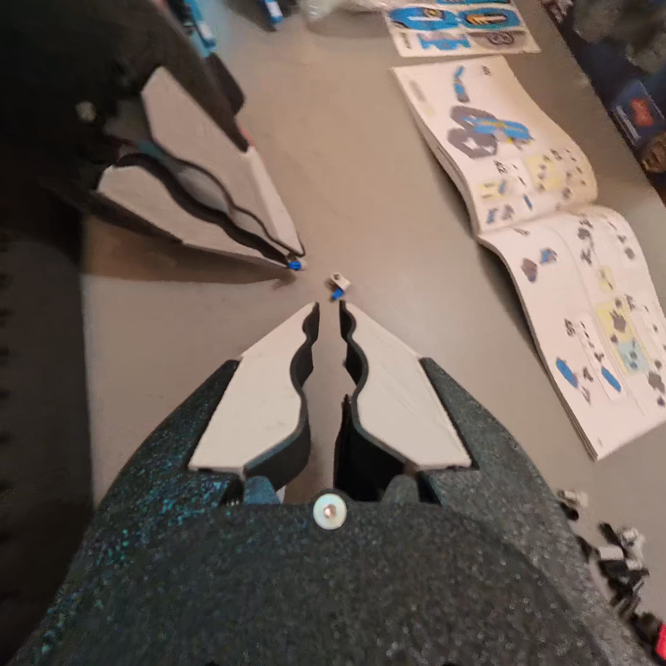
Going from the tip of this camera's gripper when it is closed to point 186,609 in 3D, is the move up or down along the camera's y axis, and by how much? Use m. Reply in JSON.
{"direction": "down", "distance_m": 0.055}

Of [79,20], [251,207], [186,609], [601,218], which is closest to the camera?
[186,609]

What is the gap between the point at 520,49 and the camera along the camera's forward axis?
30.0cm

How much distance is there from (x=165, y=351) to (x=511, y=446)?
0.594 ft

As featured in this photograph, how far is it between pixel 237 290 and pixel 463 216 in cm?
19.2

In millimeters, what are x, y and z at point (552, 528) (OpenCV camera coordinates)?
(41, 37, 52)

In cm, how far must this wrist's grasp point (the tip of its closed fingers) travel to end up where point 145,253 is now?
13.4

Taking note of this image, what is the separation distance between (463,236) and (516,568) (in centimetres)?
23.2

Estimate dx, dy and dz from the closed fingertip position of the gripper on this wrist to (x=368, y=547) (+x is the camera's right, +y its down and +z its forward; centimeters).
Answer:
(0.7, 5.1, -10.5)

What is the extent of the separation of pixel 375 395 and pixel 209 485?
4.7 centimetres

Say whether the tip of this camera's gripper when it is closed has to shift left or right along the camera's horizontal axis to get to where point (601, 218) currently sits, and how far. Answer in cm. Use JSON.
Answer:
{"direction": "right", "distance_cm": 22.6}

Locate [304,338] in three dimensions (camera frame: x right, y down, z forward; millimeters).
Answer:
(-11, 2, 104)

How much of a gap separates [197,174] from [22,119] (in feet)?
0.308

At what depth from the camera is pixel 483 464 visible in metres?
0.063

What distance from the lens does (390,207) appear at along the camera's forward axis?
0.226 m

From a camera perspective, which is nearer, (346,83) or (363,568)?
(363,568)

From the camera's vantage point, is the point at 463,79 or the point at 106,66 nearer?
the point at 106,66

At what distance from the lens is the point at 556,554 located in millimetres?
49

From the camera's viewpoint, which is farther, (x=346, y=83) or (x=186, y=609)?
(x=346, y=83)

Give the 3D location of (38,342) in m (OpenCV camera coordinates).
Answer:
(-0.156, 0.005, 0.148)

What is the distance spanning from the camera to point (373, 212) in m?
0.222

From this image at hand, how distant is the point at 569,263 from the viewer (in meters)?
0.219

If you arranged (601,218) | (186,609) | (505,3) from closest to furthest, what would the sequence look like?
(186,609), (601,218), (505,3)

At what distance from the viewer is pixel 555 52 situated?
30.8 cm

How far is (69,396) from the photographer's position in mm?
149

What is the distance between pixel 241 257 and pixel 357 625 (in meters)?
0.171

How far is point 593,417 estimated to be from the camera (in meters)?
0.201
